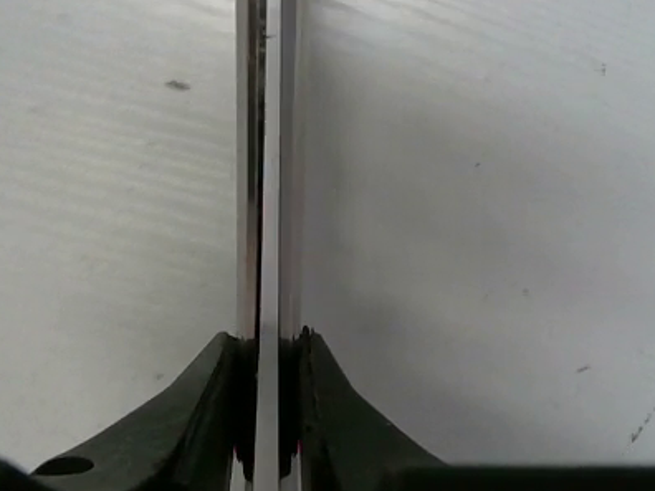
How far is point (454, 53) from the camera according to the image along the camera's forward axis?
5.67 inches

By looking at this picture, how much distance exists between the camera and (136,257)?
15.6 cm

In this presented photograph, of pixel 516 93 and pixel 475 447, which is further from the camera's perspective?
pixel 475 447

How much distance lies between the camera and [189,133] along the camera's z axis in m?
0.148

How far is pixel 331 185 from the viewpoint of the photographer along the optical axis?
152 millimetres

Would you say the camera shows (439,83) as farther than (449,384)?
No

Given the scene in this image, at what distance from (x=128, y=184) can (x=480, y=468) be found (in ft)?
0.434

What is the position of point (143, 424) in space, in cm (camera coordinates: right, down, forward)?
(-2.6, 2.5, 8.9)

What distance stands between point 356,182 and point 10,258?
0.087m

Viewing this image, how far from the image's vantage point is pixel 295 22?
0.141 meters

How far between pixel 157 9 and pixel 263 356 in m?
0.084

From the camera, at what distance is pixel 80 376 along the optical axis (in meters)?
0.165

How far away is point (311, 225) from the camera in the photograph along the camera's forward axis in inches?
6.07

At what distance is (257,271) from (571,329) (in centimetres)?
7.9

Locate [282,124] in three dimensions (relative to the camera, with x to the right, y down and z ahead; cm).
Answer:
(-1.0, -2.7, 14.8)

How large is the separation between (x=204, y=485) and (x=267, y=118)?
0.088m

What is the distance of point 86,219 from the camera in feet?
0.503

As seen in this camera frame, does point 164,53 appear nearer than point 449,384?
Yes

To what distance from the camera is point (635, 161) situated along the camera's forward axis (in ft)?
0.497

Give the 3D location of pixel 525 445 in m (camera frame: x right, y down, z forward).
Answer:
(0.053, 0.053, 0.172)

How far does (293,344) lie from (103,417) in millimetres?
61
